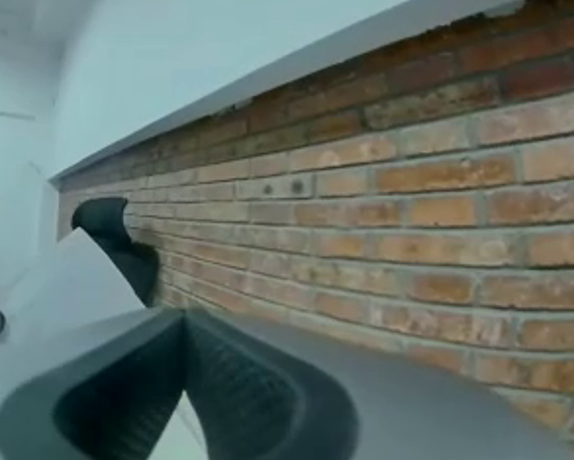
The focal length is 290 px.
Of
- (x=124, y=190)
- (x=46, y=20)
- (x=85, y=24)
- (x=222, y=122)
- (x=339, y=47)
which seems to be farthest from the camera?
(x=46, y=20)

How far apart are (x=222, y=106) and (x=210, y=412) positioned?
2.479 feet

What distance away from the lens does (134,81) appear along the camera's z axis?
36.29 inches

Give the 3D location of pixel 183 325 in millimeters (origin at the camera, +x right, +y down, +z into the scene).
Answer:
(-35, 36, 103)

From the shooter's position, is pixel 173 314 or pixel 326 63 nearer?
pixel 173 314

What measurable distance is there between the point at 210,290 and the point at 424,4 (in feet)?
2.69

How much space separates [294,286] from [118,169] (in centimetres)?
120.9

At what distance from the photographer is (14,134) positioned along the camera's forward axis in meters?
2.11

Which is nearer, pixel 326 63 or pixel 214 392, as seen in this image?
pixel 214 392

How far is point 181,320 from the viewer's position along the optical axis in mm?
102

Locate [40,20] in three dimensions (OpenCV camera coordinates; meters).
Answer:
(-2.486, -2.190, 1.837)

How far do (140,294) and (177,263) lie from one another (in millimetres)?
210

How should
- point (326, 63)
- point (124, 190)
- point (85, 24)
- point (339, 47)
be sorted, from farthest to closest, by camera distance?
point (85, 24) → point (124, 190) → point (326, 63) → point (339, 47)

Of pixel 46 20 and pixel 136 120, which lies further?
pixel 46 20

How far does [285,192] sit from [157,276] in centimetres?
65.4

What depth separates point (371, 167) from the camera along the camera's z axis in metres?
0.57

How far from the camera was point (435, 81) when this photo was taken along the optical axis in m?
0.48

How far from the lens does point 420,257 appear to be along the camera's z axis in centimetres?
52.2

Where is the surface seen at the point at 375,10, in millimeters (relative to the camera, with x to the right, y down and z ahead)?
(155, -309, 381)

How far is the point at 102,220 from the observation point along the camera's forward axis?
100.1cm

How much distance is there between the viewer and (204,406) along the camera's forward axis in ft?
0.33

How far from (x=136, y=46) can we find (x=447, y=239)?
1.21m

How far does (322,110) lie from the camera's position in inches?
24.37
